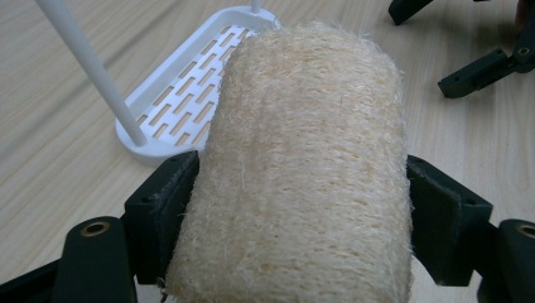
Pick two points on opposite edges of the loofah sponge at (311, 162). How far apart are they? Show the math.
True size ≈ 5.4 cm
Edge pixels: (201, 162), (405, 162)
Apparent size = 405 - 201 = 204 px
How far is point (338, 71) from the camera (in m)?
0.07
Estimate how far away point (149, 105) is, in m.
0.20
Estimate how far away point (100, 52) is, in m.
0.24
